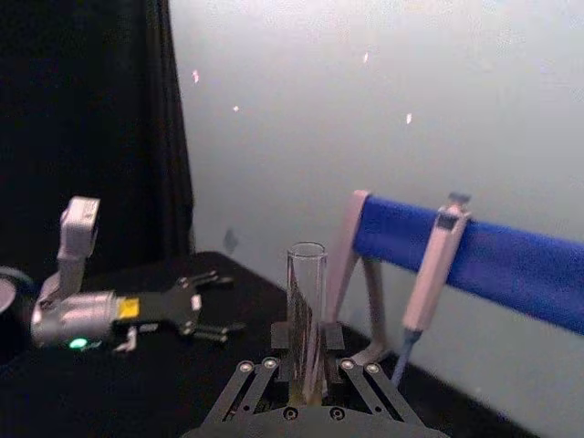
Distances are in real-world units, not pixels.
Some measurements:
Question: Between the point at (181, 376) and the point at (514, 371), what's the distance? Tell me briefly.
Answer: About 436 millimeters apart.

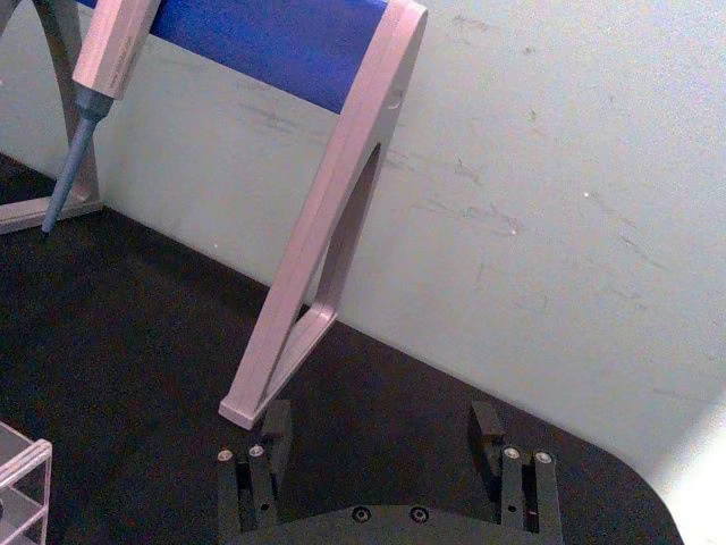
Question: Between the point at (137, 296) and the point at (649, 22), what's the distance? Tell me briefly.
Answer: About 442 millimeters apart.

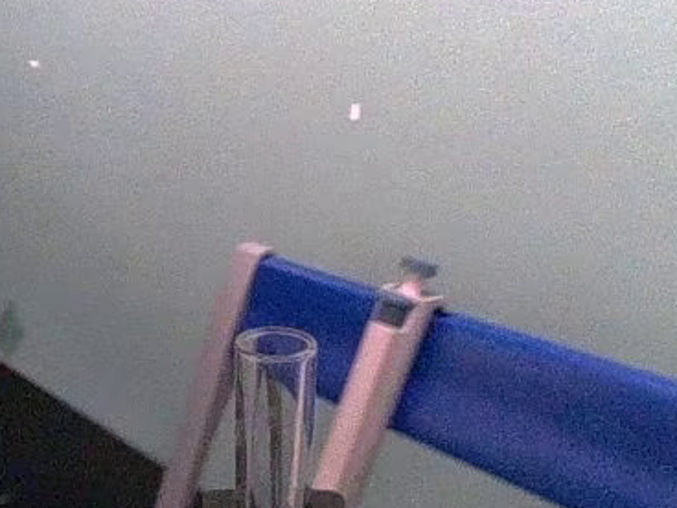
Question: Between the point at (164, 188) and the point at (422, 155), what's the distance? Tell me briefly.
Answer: About 269 millimeters apart.

